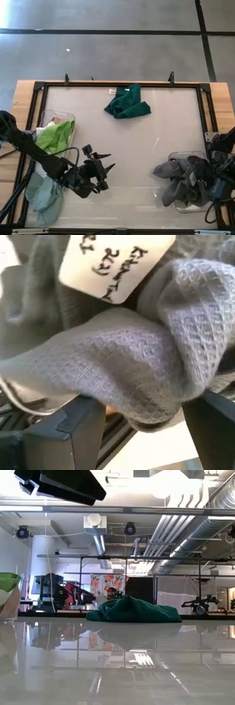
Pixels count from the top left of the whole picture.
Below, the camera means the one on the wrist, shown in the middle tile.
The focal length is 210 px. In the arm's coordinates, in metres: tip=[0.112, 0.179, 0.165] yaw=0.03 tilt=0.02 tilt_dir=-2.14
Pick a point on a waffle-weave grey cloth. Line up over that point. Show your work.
Waffle-weave grey cloth: at (175, 333)
Where the gripper would land: (147, 389)
Offset right in the image ~ 0.007 m
Offset up in the image ~ 0.037 m
Image right, in the arm's axes = (cos(yaw), sin(yaw)) = (cos(0.03), sin(0.03)) = (1.000, 0.030)
Image up, in the arm's axes = (-sin(yaw), cos(yaw)) = (-0.030, 1.000)
Move = offset right * image right + offset up * image up = 0.007 * (1.000, 0.030) + 0.037 * (-0.030, 1.000) = (0.006, 0.037) m
Goal = tip + move = (0.112, 0.179) + (0.006, 0.037) = (0.118, 0.216) m
Distance to move = sqrt(0.006**2 + 0.037**2) = 0.037 m
Lined up to begin with (within 0.02 m)? 0.037 >= 0.02, so no
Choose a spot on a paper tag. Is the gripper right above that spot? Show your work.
Paper tag: at (112, 264)
Where the gripper would land: (147, 389)
Offset right in the image ~ -0.016 m
Offset up in the image ~ 0.060 m
Image right, in the arm's axes = (cos(yaw), sin(yaw)) = (cos(0.03), sin(0.03)) = (1.000, 0.030)
Image up, in the arm's axes = (-sin(yaw), cos(yaw)) = (-0.030, 1.000)
Move = offset right * image right + offset up * image up = -0.016 * (1.000, 0.030) + 0.060 * (-0.030, 1.000) = (-0.018, 0.060) m
Goal = tip + move = (0.112, 0.179) + (-0.018, 0.060) = (0.094, 0.239) m
Distance to move = sqrt((-0.018)**2 + 0.060**2) = 0.063 m
Lined up (within 0.02 m)? 0.063 >= 0.02, so no
